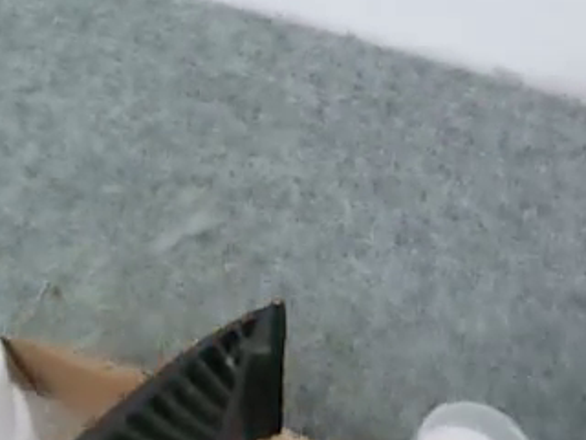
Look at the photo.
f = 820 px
Q1. For my depth test, please say which of the point at x=447, y=55 and the point at x=44, y=200 is the farther object.
A1. the point at x=447, y=55

Q2. How much distance separates the camera from the point at x=107, y=83 (mm)?
A2. 368 mm

Q3. Depth to the point at x=222, y=263, please. [mm]
A3. 321 mm

Q4. how far between the point at x=68, y=294 and the point at x=107, y=83
[mm]
A4. 104 mm

Q5. Would the point at x=557, y=226 be more than 220 mm from the camera in this shot? Answer yes or no.
A5. yes

Q6. What's the camera's distance to the point at x=407, y=228 (mm)?
A6. 335 mm

